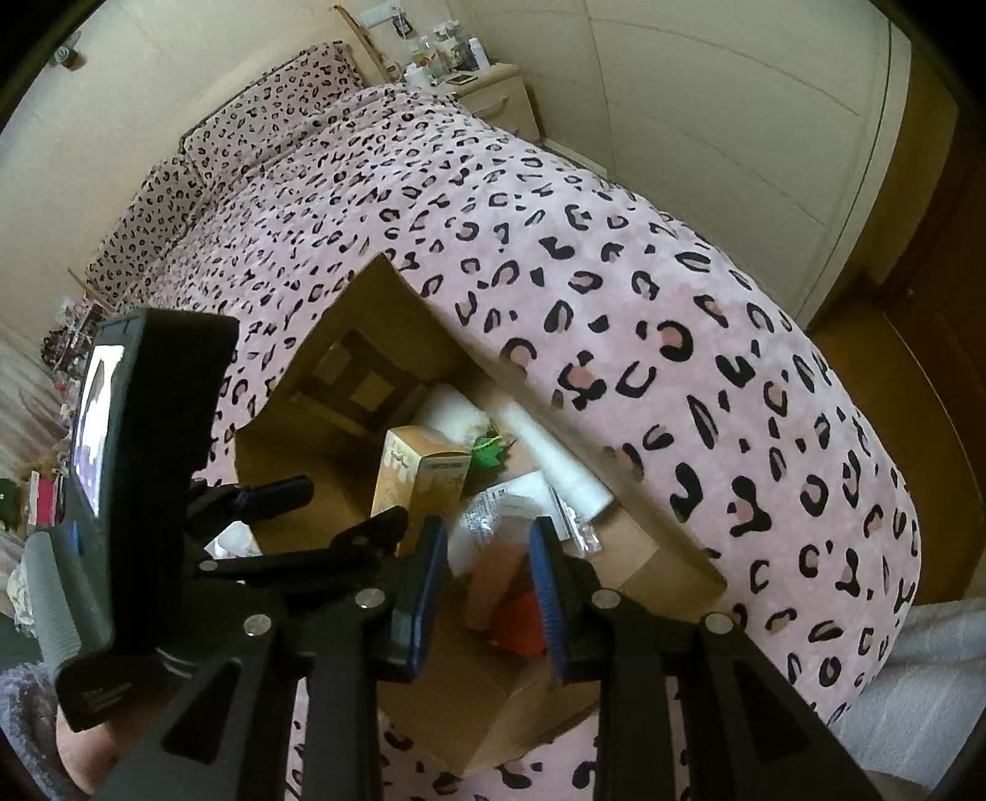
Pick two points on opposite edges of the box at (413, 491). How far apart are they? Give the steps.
True span ≈ 6.1 cm
Opposite edges: (376, 481), (458, 503)
Apparent span = sqrt((458 - 376)^2 + (503 - 481)^2) = 85 px
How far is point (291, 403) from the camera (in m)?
0.203
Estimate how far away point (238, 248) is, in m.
0.685
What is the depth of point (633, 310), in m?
0.312
